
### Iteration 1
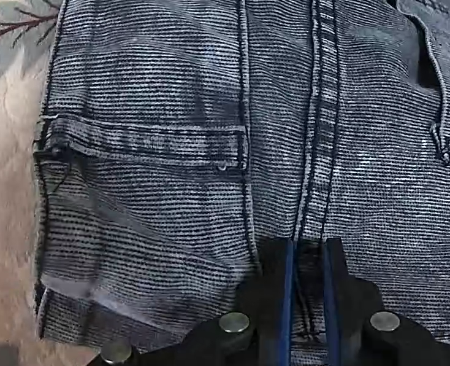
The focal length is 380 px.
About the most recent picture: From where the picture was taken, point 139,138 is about 11.1 centimetres away.

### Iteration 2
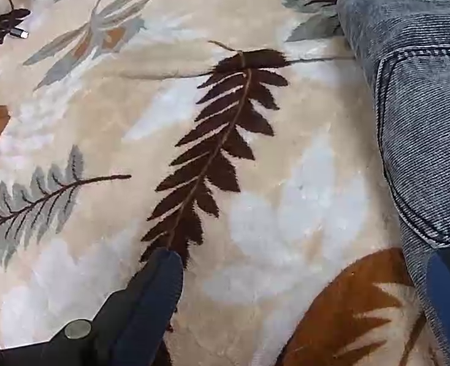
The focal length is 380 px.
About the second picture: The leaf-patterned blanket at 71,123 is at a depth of 27.0 centimetres.
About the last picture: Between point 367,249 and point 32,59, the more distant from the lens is point 32,59.
